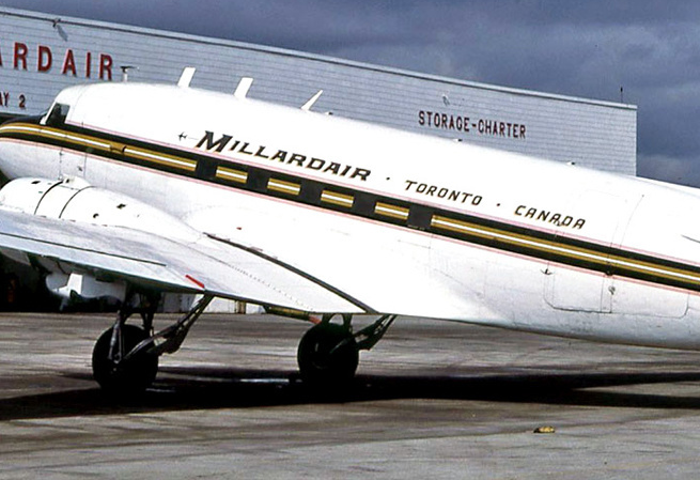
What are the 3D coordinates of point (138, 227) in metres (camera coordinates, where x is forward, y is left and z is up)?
(23.07, 3.29, 0.20)

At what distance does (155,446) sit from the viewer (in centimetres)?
1635

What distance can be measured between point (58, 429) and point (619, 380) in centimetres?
1309

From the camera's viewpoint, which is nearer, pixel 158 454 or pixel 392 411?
pixel 158 454

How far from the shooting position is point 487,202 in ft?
72.4

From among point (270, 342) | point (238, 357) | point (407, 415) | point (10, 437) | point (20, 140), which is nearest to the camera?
point (10, 437)

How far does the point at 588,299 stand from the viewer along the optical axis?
2095cm

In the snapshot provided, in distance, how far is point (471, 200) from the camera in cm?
2221

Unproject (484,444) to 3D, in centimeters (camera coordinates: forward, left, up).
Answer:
(1691, -156, -237)

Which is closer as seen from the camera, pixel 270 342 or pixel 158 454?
pixel 158 454

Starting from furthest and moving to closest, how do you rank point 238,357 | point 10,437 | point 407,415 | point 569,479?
1. point 238,357
2. point 407,415
3. point 10,437
4. point 569,479

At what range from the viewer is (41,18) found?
5296 cm

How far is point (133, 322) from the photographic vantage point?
51.7 meters

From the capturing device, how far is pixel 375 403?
22670mm

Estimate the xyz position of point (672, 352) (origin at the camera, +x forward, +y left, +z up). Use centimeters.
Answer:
(3801, -850, -296)

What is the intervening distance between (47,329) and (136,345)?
830 inches

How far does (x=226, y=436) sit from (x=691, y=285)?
6.97m

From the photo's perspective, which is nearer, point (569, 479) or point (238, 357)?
point (569, 479)

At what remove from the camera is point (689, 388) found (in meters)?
26.0

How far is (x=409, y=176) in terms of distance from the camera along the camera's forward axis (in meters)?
22.8

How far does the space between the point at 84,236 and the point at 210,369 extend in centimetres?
814

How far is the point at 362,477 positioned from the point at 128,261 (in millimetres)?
7372

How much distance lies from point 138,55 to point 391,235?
3413 cm
